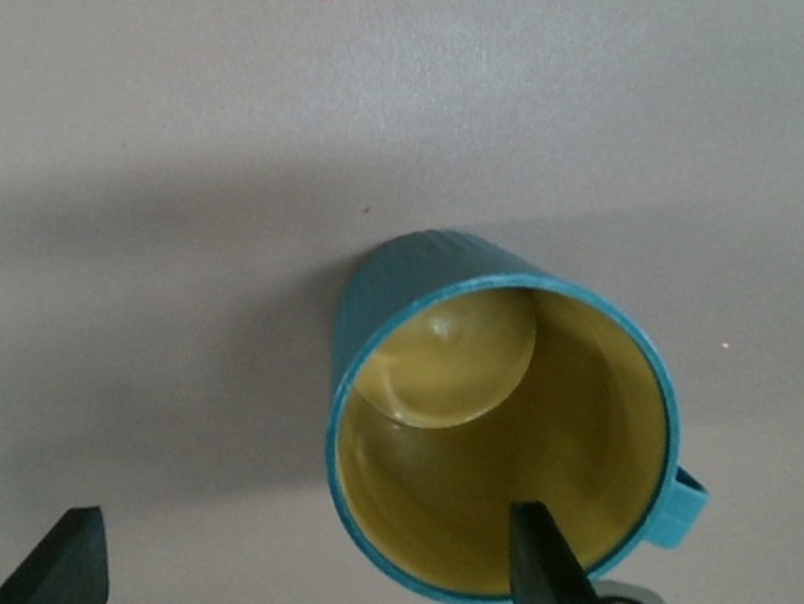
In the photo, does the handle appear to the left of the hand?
Nope
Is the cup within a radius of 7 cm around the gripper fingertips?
Nope
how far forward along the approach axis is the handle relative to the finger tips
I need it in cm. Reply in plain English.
Around 0.5 cm forward.
